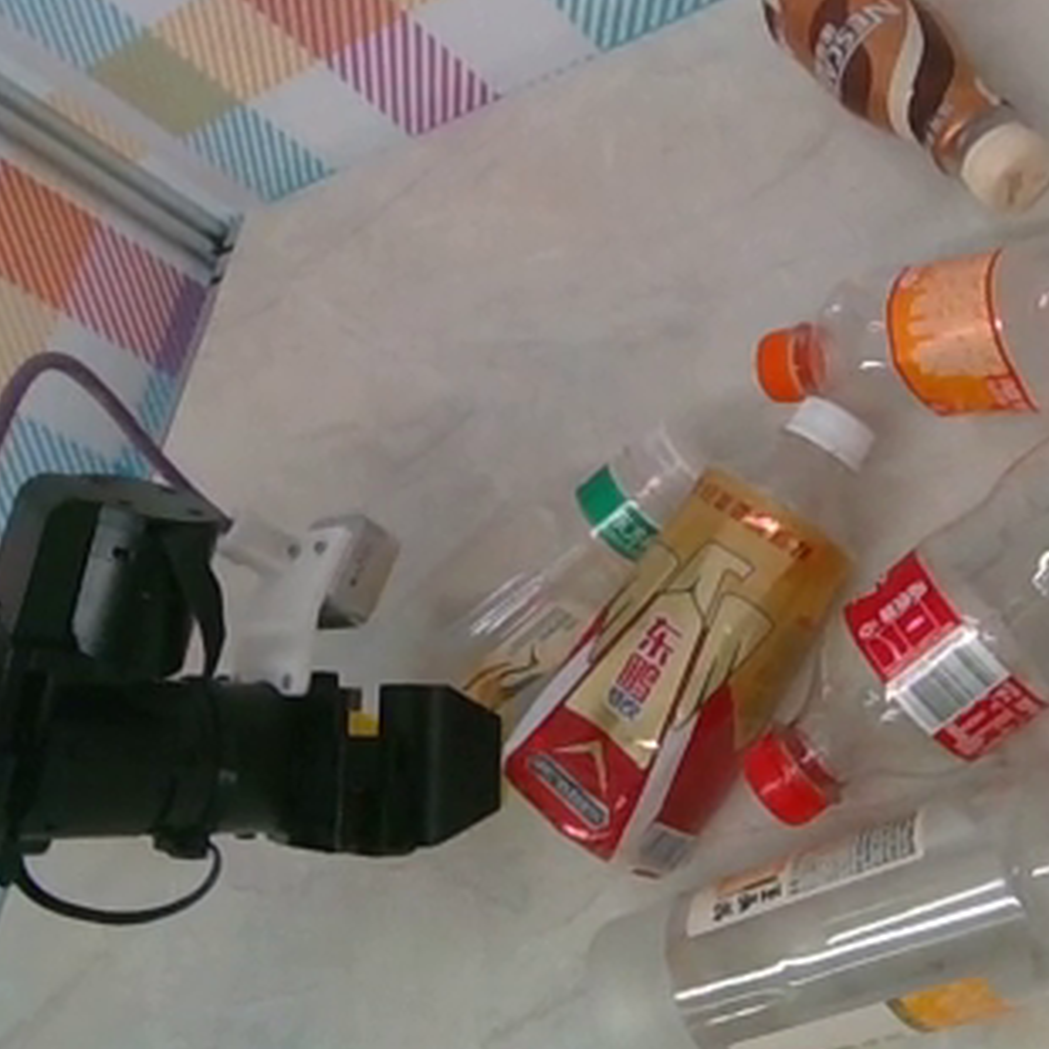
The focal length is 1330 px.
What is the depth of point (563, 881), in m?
0.525
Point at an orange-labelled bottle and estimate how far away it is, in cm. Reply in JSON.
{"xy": [976, 323], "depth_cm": 44.8}
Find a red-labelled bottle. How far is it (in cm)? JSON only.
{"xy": [942, 644], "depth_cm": 39.8}
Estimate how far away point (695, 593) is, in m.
0.470
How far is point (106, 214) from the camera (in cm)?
105.8
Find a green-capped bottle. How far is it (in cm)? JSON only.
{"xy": [604, 519], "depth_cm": 54.0}
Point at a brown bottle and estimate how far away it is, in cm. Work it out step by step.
Position in the image: (891, 69)
Edge pixels: (870, 122), (952, 37)
Apparent size = sqrt((952 - 870)**2 + (122 - 37)**2) = 118 px
Actual size ~ 4.7 cm
Distance from the camera = focal length * actual size / apparent size = 1330 * 4.7 / 118 = 53.0 cm
